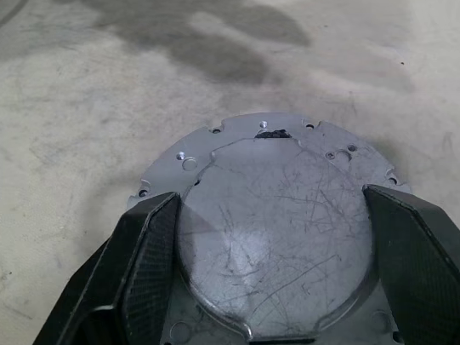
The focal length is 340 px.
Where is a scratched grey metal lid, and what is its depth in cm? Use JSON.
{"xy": [275, 245], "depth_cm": 9.2}
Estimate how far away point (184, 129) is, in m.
0.166
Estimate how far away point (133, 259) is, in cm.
6.7
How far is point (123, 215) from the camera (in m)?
0.080
